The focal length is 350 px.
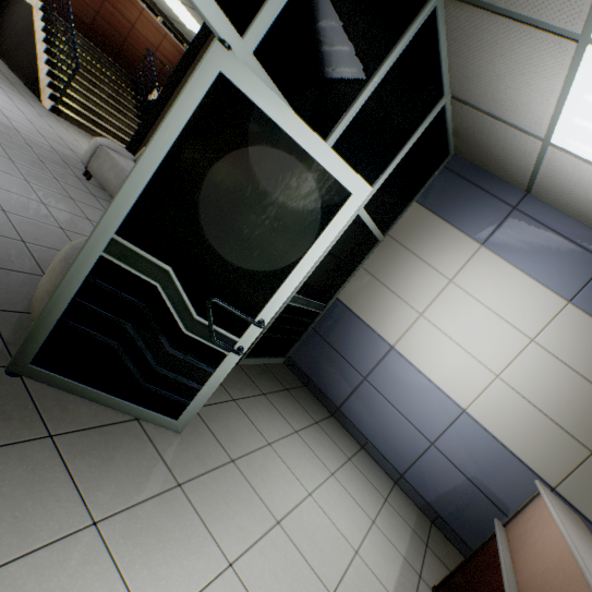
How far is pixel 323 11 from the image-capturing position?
1.83 meters

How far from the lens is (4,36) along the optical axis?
987 cm

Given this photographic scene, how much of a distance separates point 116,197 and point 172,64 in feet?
50.3

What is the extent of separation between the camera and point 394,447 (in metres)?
3.83

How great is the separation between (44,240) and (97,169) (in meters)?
2.69

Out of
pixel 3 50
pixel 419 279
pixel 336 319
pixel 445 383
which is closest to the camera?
pixel 445 383

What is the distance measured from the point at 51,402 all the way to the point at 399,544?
282 centimetres

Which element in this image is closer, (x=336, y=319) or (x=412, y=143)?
(x=412, y=143)

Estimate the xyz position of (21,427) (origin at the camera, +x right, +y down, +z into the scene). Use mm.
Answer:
(-1312, 636, 1725)

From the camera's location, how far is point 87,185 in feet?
18.0

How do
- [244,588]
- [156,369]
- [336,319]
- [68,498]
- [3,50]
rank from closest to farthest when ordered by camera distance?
[68,498] → [244,588] → [156,369] → [336,319] → [3,50]

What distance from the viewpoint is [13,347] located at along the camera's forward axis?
6.89 ft

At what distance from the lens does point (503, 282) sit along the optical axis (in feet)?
11.8

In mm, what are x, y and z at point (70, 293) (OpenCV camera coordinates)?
(-1149, -8, 1850)

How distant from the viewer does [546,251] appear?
3462 mm

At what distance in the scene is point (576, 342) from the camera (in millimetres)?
3233

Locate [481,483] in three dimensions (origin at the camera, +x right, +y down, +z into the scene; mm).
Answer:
(1894, 1912, 3403)

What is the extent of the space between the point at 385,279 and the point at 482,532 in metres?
2.81

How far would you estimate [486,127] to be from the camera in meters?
3.14

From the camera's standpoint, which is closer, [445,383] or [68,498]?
[68,498]

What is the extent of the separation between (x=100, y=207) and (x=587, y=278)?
5927 millimetres

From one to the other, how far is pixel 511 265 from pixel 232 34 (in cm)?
335

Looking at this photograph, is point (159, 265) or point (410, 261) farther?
point (410, 261)
